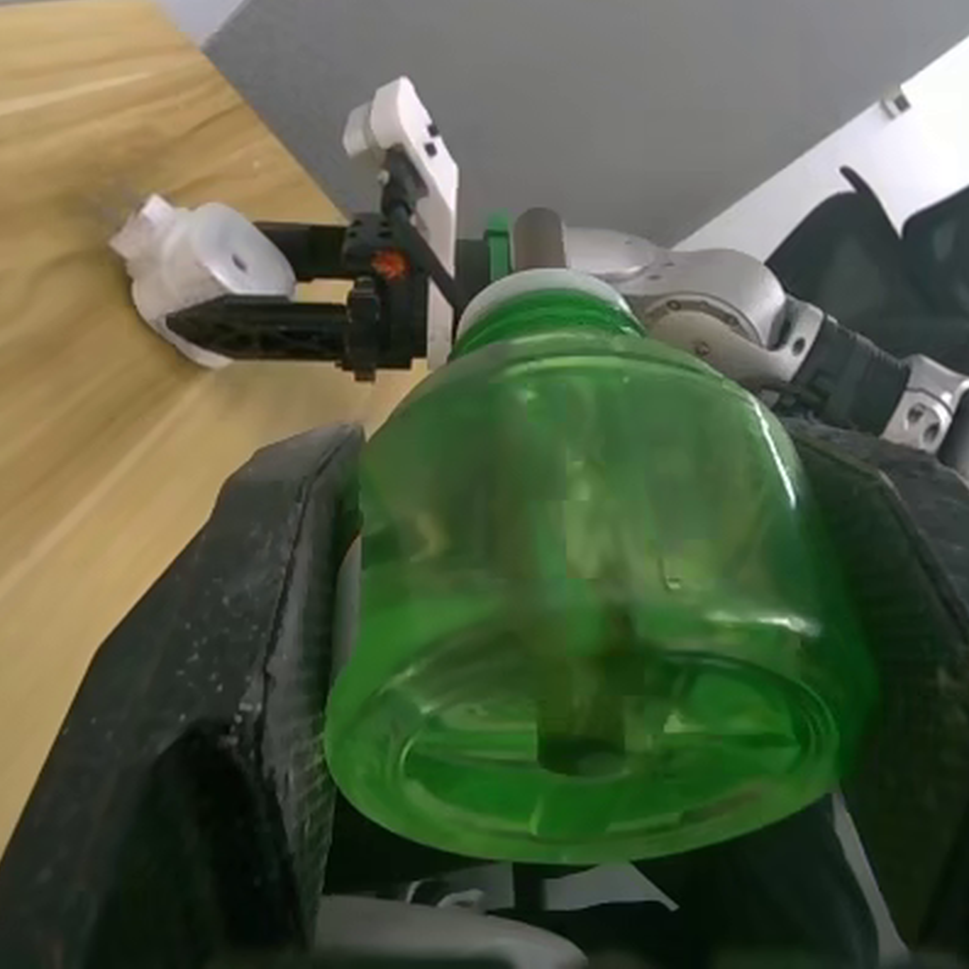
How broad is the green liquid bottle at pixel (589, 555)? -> 3.7 cm.
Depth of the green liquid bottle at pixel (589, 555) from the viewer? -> 6.6 cm.
